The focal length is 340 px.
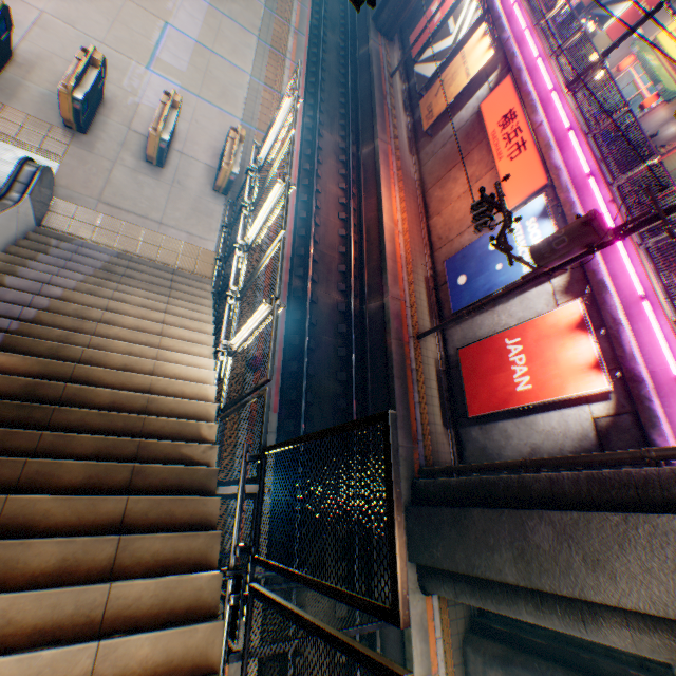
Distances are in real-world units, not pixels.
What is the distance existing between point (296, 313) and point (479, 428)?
7871 millimetres

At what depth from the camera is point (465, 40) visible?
1834cm

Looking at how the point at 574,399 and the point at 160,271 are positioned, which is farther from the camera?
the point at 574,399

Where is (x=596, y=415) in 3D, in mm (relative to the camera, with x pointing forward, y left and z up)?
(9242, -7062, -2123)

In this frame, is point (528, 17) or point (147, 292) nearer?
point (147, 292)

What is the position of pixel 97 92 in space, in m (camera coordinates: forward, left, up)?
(9.41, 6.69, 6.84)

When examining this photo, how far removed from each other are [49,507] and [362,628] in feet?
12.1

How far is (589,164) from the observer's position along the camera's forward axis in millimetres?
11352

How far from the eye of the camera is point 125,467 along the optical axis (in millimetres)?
4055

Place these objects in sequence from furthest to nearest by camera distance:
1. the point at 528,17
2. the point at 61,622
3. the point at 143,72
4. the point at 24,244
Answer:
the point at 528,17 > the point at 143,72 > the point at 24,244 > the point at 61,622

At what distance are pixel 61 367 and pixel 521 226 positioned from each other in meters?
13.3

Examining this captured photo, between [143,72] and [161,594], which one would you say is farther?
[143,72]

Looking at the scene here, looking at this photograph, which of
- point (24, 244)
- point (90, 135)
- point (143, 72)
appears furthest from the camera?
point (143, 72)

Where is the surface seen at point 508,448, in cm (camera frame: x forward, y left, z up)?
(1113, -562, -364)

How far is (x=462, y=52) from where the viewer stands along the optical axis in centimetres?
1723

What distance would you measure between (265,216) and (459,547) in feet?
30.9

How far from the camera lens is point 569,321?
9.78m

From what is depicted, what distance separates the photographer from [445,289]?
1527cm

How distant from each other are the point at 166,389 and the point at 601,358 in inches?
409

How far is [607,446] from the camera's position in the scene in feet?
29.1

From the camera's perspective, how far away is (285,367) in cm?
1170

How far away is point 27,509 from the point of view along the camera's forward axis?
3301 mm

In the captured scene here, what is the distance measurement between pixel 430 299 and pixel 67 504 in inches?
568
